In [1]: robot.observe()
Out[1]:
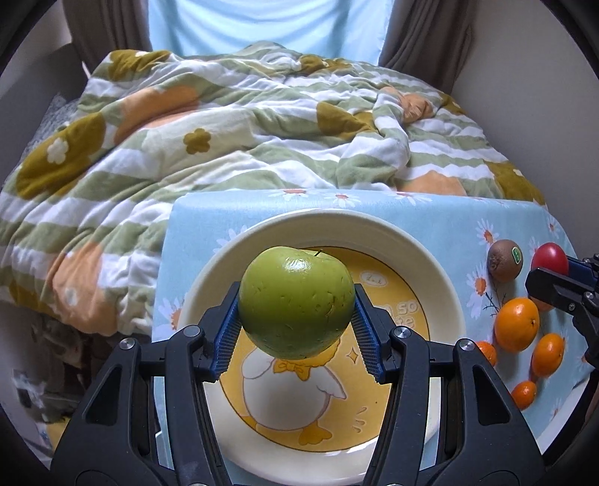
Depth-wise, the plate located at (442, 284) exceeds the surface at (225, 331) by 7 cm.
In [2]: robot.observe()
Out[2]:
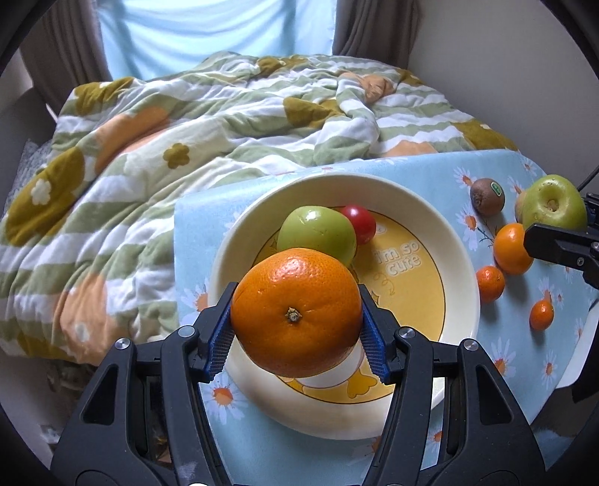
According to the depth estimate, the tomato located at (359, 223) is 17 cm from the camera.
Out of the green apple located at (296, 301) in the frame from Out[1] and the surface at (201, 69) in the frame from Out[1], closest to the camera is the green apple located at (296, 301) in the frame from Out[1].
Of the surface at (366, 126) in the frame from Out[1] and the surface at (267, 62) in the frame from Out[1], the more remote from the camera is the surface at (267, 62) in the frame from Out[1].
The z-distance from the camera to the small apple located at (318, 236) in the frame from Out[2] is 14 cm.
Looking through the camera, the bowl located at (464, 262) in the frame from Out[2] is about 15 cm away.
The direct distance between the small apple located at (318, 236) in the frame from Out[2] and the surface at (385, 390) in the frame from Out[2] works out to 12 cm.
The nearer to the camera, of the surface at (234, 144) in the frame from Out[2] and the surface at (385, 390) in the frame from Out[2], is the surface at (385, 390) in the frame from Out[2].
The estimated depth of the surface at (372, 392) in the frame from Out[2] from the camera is 13 cm.
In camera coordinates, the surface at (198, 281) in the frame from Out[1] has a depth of 13 cm.
